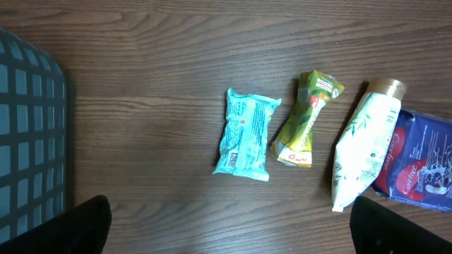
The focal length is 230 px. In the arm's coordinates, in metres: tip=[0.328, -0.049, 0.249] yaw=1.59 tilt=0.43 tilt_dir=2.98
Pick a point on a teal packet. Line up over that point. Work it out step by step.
Teal packet: pixel (251, 108)
Where the gripper would land: (212, 144)
Error right in the image ≈ 0.055 m
Error up in the image ≈ 0.054 m
Image right, in the arm's axes = (cos(yaw), sin(yaw)) = (cos(1.59), sin(1.59)) = (-0.019, 1.000)
Image up, in the arm's axes = (-sin(yaw), cos(yaw)) = (-1.000, -0.019)
Move = error right × image right + error up × image up = 0.055 × (-0.019, 1.000) + 0.054 × (-1.000, -0.019) = (-0.055, 0.054) m
Goal = tip + move = (0.328, -0.049) + (-0.055, 0.054) = (0.273, 0.005) m
Distance to move = √((-0.055)² + 0.054²) = 0.077 m
Lined up before the move (within 0.02 m)? 0.077 ≥ 0.02, so no
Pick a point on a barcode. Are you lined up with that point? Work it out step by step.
Barcode: pixel (233, 157)
Where the gripper would land: (212, 144)
Error right in the image ≈ 0.030 m
Error up in the image ≈ -0.017 m
Image right, in the arm's axes = (cos(yaw), sin(yaw)) = (cos(1.59), sin(1.59)) = (-0.019, 1.000)
Image up, in the arm's axes = (-sin(yaw), cos(yaw)) = (-1.000, -0.019)
Move = error right × image right + error up × image up = 0.030 × (-0.019, 1.000) + (-0.017) × (-1.000, -0.019) = (0.016, 0.030) m
Goal = tip + move = (0.328, -0.049) + (0.016, 0.030) = (0.344, -0.019) m
Distance to move = √(0.016² + 0.030²) = 0.034 m
Lined up (within 0.02 m)? 0.034 ≥ 0.02, so no
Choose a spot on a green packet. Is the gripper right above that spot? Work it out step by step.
Green packet: pixel (320, 89)
Where the gripper would land: (212, 144)
Error right in the image ≈ 0.138 m
Error up in the image ≈ 0.077 m
Image right, in the arm's axes = (cos(yaw), sin(yaw)) = (cos(1.59), sin(1.59)) = (-0.019, 1.000)
Image up, in the arm's axes = (-sin(yaw), cos(yaw)) = (-1.000, -0.019)
Move = error right × image right + error up × image up = 0.138 × (-0.019, 1.000) + 0.077 × (-1.000, -0.019) = (-0.080, 0.137) m
Goal = tip + move = (0.328, -0.049) + (-0.080, 0.137) = (0.248, 0.088) m
Distance to move = √((-0.080)² + 0.137²) = 0.159 m
Lined up (within 0.02 m)? 0.159 ≥ 0.02, so no
